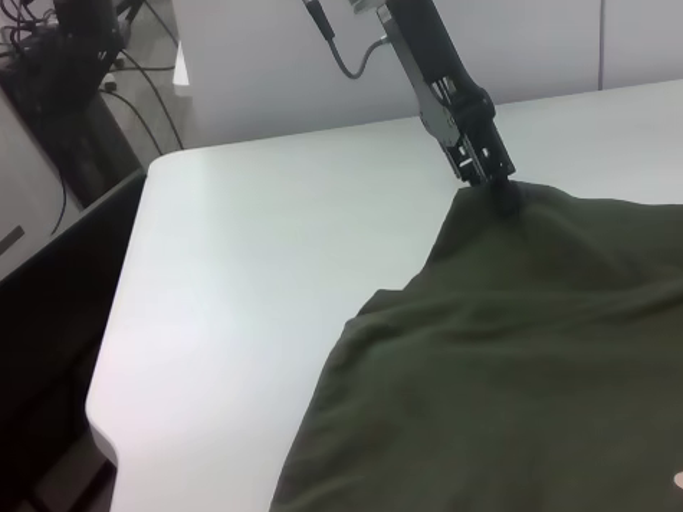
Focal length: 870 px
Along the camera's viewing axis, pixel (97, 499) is 73.3 centimetres out.
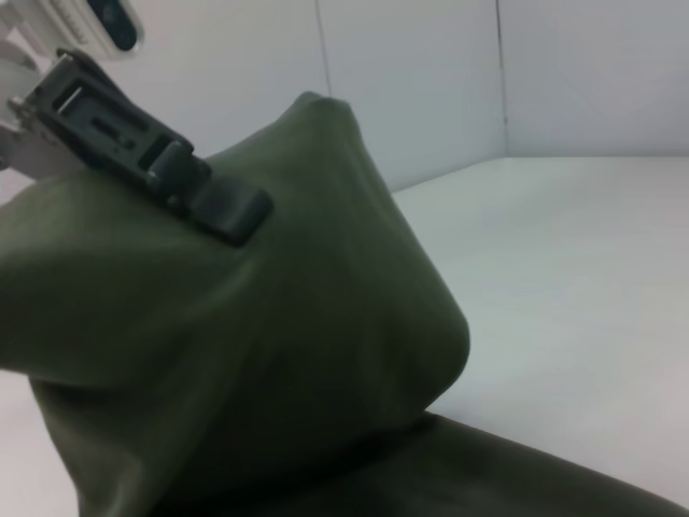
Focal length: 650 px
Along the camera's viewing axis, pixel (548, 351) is 45.4 centimetres out.
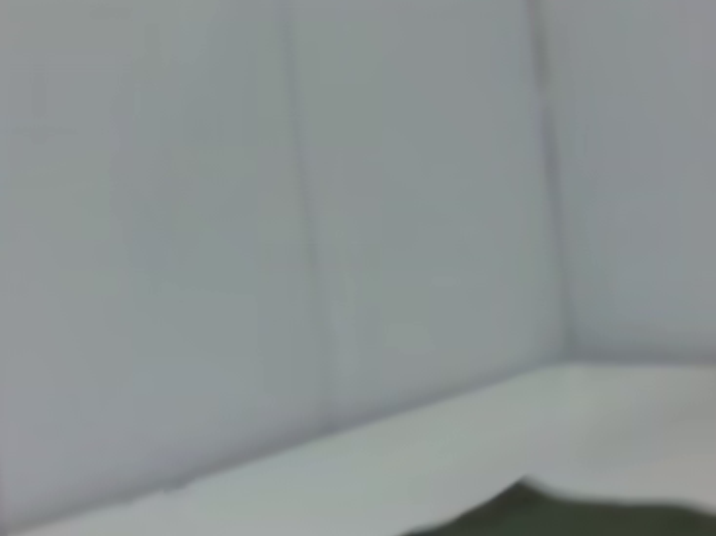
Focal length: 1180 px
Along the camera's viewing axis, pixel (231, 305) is 115.8 centimetres out.
